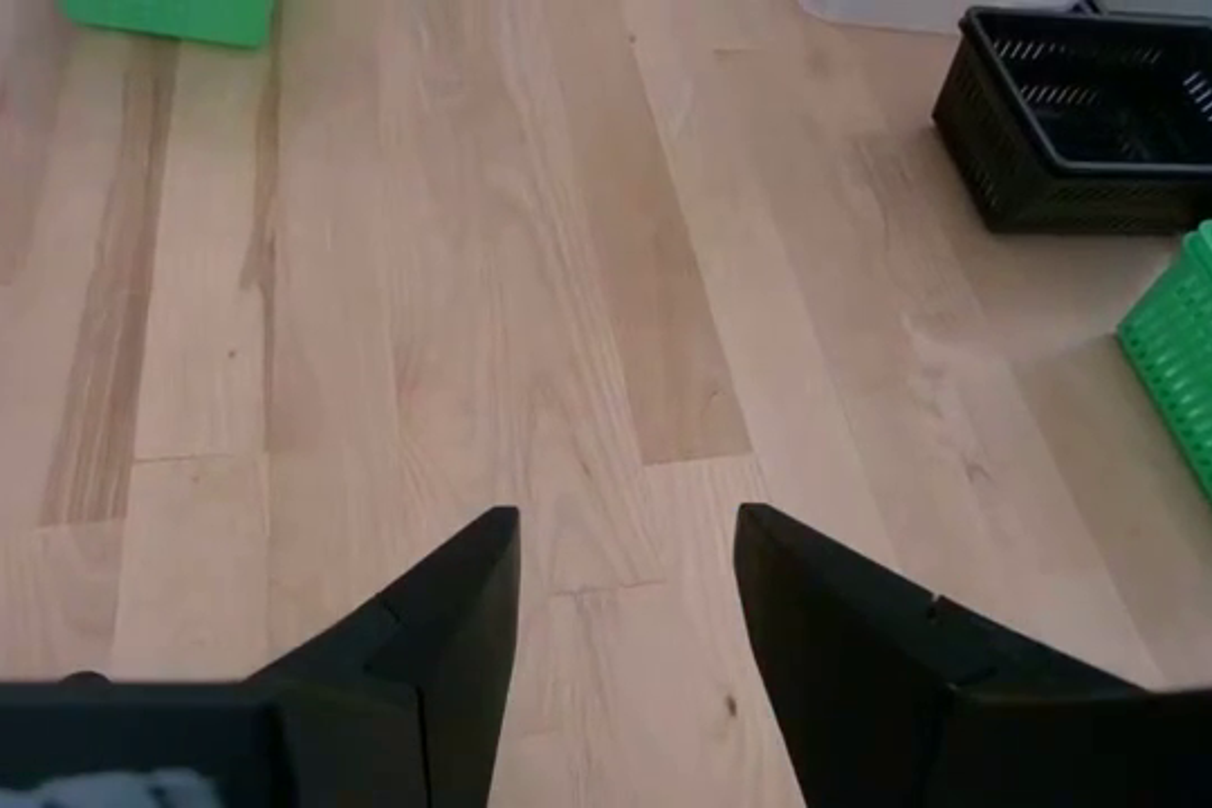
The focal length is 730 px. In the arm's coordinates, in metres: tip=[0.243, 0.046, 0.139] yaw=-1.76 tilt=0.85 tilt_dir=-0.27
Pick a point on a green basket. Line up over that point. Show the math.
Green basket: pixel (1197, 324)
Where the gripper would land: (544, 676)
Error right in the image ≈ 0.277 m
Error up in the image ≈ 0.144 m
Image right, in the arm's axes = (cos(yaw), sin(yaw)) = (cos(-1.76), sin(-1.76)) = (-0.188, -0.982)
Image up, in the arm's axes = (-sin(yaw), cos(yaw)) = (0.982, -0.188)
Move = error right * image right + error up * image up = 0.277 * (-0.188, -0.982) + 0.144 * (0.982, -0.188) = (0.089, -0.299) m
Target = tip + move = (0.243, 0.046) + (0.089, -0.299) = (0.332, -0.253) m
Length of the move = sqrt(0.089^2 + (-0.299)^2) = 0.312 m
Already lined up (within 0.02 m)? 0.312 >= 0.02, so no
